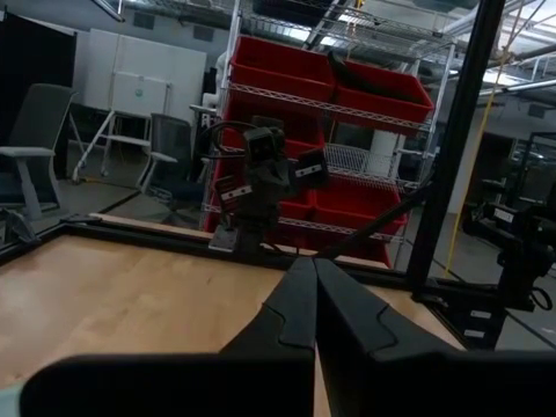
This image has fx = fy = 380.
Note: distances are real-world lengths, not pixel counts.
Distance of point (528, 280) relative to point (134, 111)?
450.8 cm

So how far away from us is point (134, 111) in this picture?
449.5 cm

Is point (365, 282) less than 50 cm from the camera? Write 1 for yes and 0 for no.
0

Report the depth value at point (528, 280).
82.8 cm

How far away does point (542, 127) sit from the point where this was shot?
489.6 cm

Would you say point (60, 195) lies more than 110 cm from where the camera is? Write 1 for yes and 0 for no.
1

